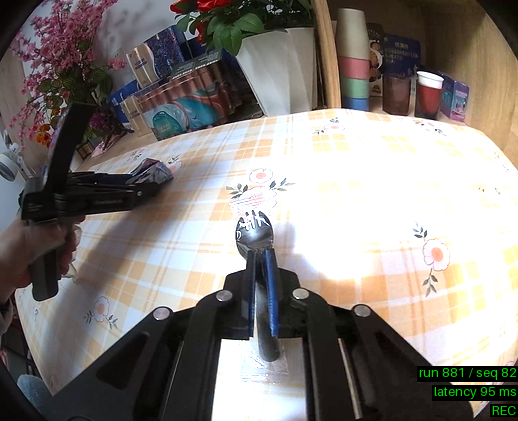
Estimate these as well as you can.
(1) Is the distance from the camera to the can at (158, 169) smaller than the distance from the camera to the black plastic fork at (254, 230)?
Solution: no
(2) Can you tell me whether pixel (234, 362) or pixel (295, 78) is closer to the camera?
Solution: pixel (234, 362)
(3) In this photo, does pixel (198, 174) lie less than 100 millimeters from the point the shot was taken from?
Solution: no
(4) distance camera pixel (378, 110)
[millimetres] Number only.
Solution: 358
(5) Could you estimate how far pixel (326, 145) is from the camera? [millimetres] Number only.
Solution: 242
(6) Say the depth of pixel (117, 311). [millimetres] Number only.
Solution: 137
